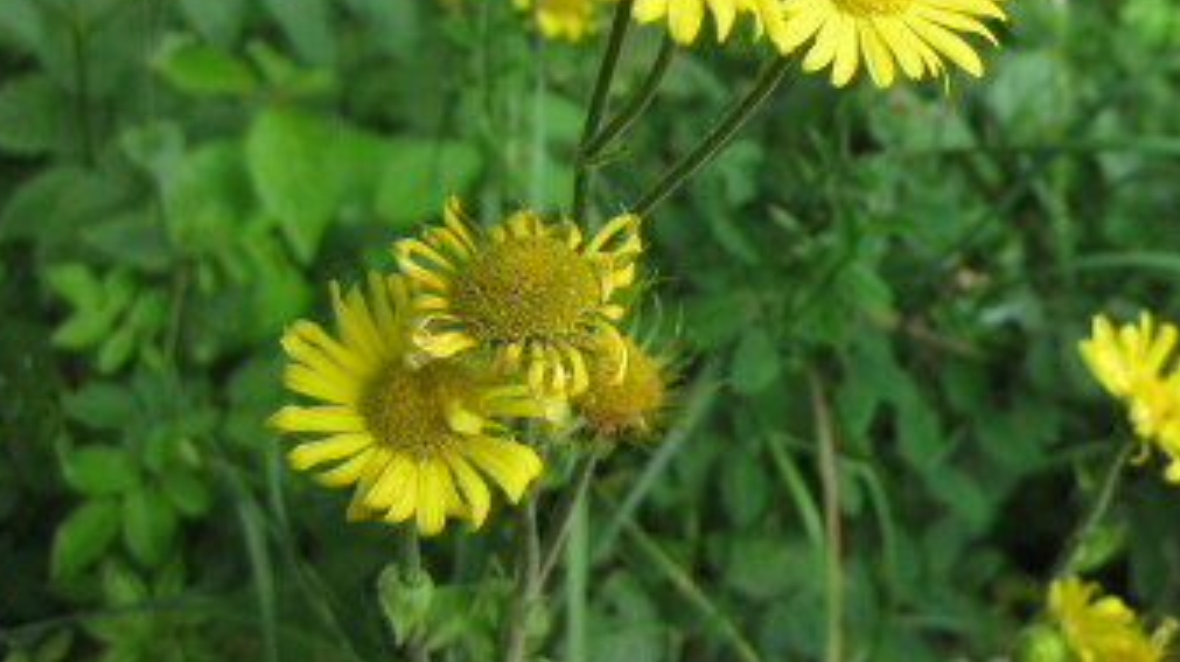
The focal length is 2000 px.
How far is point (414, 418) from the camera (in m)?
0.262
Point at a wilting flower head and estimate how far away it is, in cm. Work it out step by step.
Position in the image: (400, 415)
Opposite edges: (292, 323), (512, 502)
Span in pixels = sqrt((512 - 292)^2 + (502 - 323)^2) = 284 px
True span ≈ 3.7 cm
Depth = focal length * true span / span in pixels = 2000 * 3.7 / 284 = 26.1 cm
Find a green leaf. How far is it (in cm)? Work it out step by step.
Position in the image: (292, 173)
Opposite edges: (281, 110), (309, 257)
Span in pixels = sqrt((309 - 281)^2 + (257 - 110)^2) = 150 px
True span ≈ 2.8 cm
Depth = focal length * true span / span in pixels = 2000 * 2.8 / 150 = 37.3 cm
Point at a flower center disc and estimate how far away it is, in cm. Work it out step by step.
Position in the image: (526, 292)
Opposite edges: (449, 299), (600, 285)
Span in pixels = sqrt((600 - 449)^2 + (299 - 285)^2) = 152 px
True span ≈ 1.9 cm
Depth = focal length * true span / span in pixels = 2000 * 1.9 / 152 = 25.0 cm
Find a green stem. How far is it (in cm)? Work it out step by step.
Position in the image: (597, 113)
Opposite edges: (572, 218), (621, 1)
Span in pixels = sqrt((621 - 572)^2 + (218 - 1)^2) = 222 px
True span ≈ 2.9 cm
Depth = focal length * true span / span in pixels = 2000 * 2.9 / 222 = 26.1 cm
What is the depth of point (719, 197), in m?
0.382
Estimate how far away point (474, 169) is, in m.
0.375
